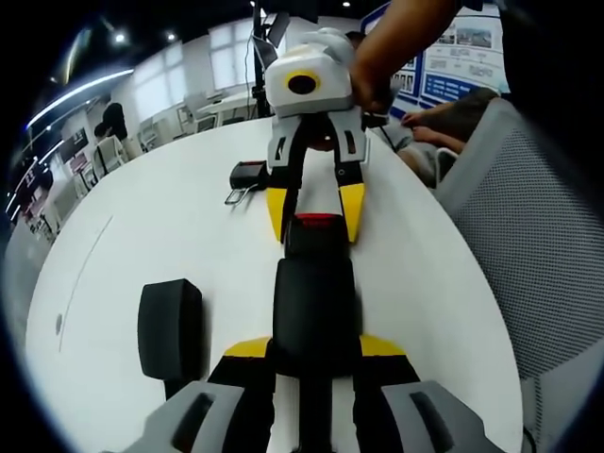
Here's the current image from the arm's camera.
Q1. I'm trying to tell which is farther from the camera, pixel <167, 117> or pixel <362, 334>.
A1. pixel <167, 117>

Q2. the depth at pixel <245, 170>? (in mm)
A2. 231 millimeters

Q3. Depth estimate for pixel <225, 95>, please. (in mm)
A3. 2876 millimeters

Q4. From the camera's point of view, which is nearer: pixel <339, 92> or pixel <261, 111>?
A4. pixel <339, 92>

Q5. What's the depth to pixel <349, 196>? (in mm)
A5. 160 millimeters

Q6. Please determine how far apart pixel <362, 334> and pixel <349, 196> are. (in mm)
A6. 107 millimeters

